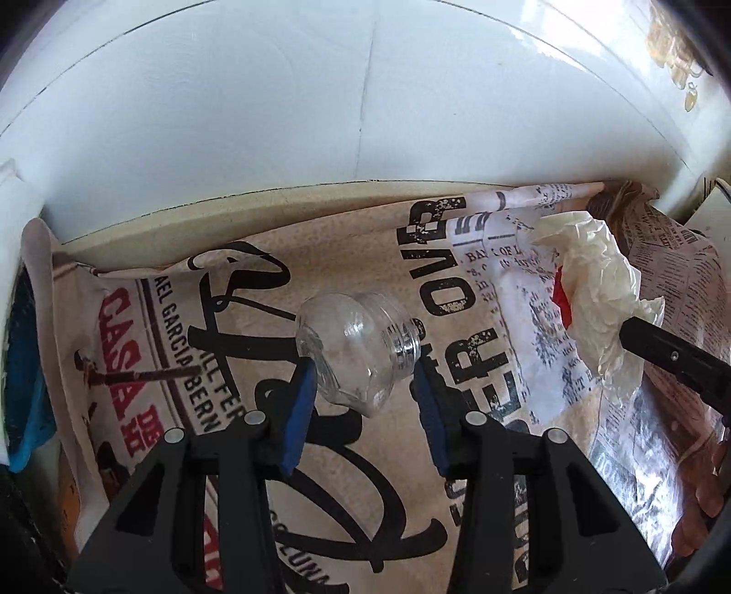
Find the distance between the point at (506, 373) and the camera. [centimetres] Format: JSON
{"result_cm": 15.6}
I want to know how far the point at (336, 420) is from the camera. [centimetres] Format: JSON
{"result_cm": 13.6}
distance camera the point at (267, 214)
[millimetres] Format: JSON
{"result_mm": 153}
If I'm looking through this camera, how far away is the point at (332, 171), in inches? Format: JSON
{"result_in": 5.7}
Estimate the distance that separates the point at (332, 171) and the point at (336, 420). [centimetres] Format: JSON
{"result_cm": 13.5}
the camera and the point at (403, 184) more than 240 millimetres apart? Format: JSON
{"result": false}
